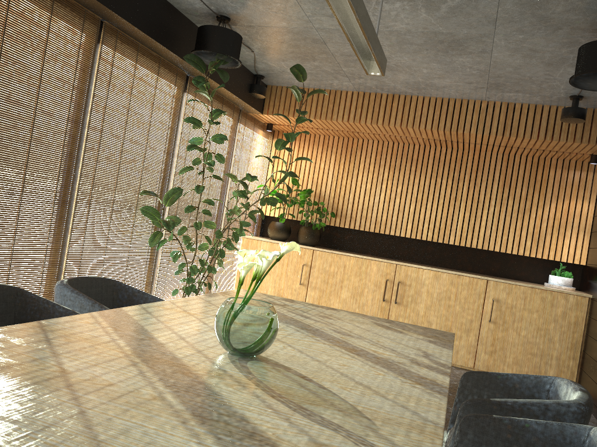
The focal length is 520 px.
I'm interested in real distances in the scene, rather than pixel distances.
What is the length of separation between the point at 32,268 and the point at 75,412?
316 cm

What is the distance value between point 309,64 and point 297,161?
243 centimetres

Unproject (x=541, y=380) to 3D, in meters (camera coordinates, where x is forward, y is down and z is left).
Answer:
(3.02, 0.92, -1.42)

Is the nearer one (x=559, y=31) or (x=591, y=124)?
(x=559, y=31)

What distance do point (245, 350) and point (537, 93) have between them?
5177mm

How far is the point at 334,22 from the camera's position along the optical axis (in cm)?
487

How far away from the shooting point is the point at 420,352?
119 inches

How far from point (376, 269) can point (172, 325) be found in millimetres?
4992

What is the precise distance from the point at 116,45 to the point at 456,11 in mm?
3013

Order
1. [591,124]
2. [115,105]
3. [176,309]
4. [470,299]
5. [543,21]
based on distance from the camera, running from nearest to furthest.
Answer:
[176,309]
[543,21]
[115,105]
[591,124]
[470,299]

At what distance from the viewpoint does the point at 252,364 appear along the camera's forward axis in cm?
222

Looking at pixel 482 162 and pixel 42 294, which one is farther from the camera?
pixel 482 162

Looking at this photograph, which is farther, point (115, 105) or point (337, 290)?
point (337, 290)

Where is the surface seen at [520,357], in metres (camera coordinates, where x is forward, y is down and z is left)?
(6.74, 1.75, -2.89)

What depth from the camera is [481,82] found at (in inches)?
232

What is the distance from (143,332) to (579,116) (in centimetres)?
533

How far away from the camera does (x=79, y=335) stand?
2239 millimetres

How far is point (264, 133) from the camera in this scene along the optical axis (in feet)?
27.2

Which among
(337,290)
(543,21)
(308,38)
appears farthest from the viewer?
(337,290)

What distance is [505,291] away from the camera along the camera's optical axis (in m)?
6.84

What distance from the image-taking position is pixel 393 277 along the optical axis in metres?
7.30

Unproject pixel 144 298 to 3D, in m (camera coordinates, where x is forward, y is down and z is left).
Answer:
(3.89, 0.56, 1.15)

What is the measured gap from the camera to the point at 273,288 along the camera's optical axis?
309 inches
